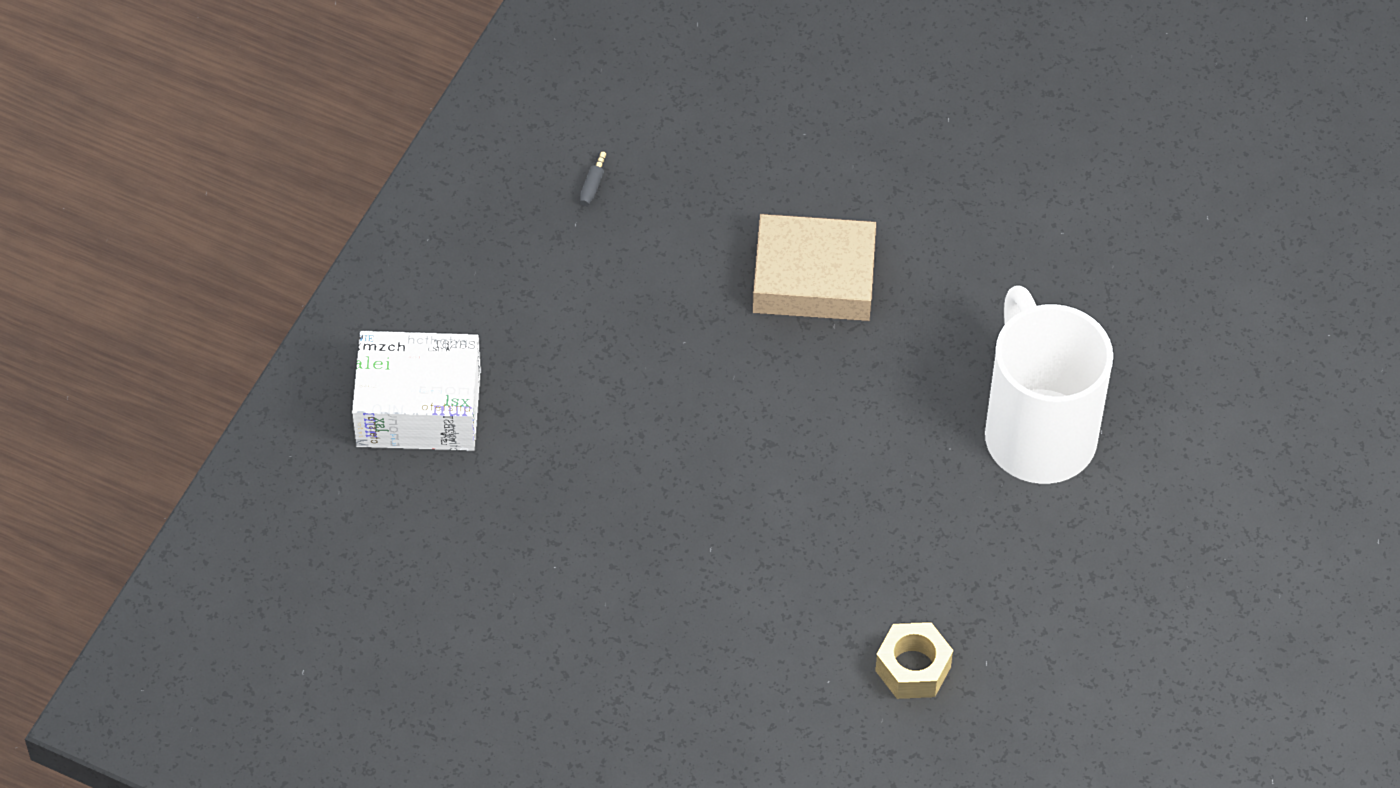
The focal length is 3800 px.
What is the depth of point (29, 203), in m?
3.35
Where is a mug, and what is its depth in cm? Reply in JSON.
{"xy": [1046, 390], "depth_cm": 233.3}
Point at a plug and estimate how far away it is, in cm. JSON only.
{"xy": [592, 181], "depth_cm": 241.0}
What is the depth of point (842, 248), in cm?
236.6
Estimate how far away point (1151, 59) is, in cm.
248.1
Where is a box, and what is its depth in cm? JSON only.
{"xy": [814, 267], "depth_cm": 235.8}
